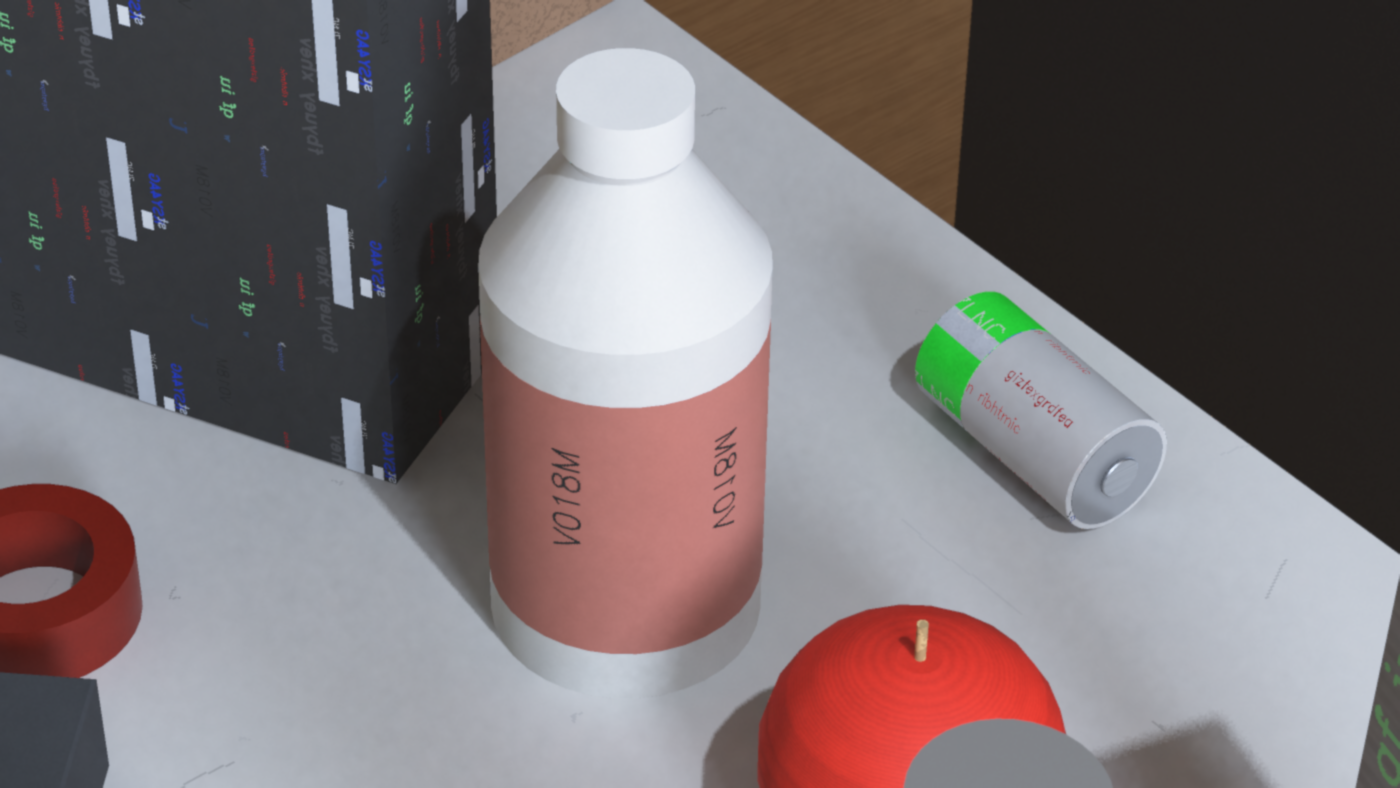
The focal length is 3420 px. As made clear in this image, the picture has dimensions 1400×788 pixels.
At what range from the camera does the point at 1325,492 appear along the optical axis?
1235 millimetres

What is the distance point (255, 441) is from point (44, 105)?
104 mm

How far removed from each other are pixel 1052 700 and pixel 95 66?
27.6 cm

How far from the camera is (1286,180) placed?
3.873ft

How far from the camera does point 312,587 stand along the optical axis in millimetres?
841

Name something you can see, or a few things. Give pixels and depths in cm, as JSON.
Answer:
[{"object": "bottle", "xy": [625, 394], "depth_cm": 75.0}]

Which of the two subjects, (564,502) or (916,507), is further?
(916,507)

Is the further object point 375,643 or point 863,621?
point 375,643

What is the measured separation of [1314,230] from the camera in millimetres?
1180

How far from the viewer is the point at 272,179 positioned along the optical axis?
32.22 inches

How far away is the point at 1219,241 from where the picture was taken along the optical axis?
4.015 feet

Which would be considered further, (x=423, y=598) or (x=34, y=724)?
(x=423, y=598)

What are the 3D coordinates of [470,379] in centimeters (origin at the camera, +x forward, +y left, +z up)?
(89.4, 6.0, 0.4)

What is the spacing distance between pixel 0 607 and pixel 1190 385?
58.4 cm

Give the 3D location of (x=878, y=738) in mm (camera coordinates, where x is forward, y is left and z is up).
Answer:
(726, -38, -73)

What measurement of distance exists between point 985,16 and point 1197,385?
159 mm

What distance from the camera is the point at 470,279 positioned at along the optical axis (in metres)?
0.874

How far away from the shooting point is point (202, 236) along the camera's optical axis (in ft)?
2.760
